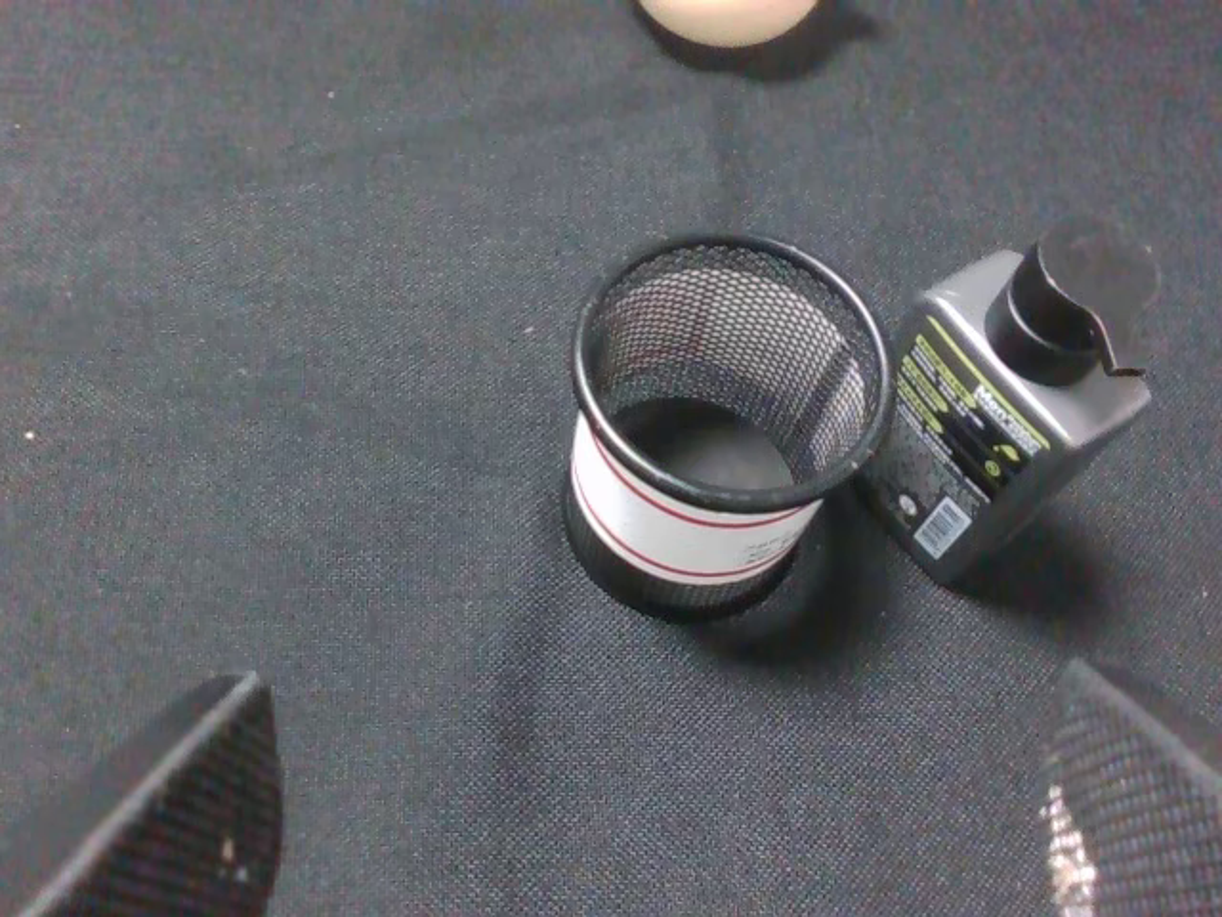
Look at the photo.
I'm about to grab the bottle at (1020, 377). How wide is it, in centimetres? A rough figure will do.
Somewhere near 6 cm.
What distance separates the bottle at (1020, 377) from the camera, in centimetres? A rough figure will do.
31 cm, roughly.
